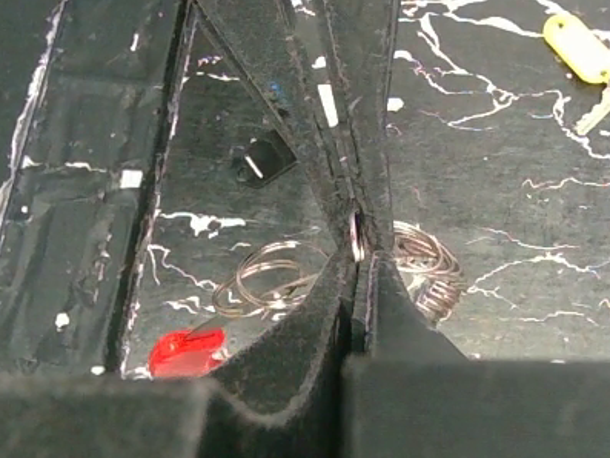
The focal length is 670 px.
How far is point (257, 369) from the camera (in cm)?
8.1
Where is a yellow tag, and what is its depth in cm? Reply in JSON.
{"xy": [576, 45], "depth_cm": 36.7}
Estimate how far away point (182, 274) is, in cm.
31.9
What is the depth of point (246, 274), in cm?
32.1
